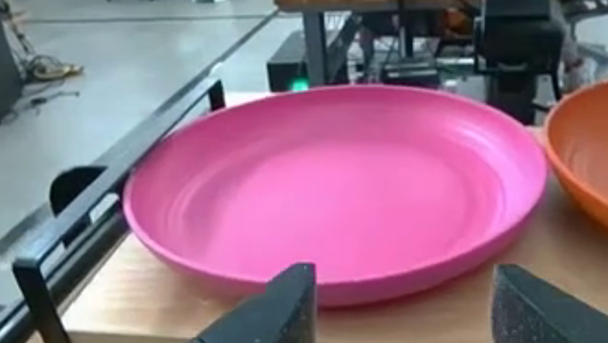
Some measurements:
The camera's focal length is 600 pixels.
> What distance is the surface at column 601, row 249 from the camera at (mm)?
241 millimeters
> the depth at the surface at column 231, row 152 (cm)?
32.5 centimeters
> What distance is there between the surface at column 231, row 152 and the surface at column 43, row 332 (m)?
0.130 meters
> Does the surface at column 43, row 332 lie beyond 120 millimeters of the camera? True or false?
true
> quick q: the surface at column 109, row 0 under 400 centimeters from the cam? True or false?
false
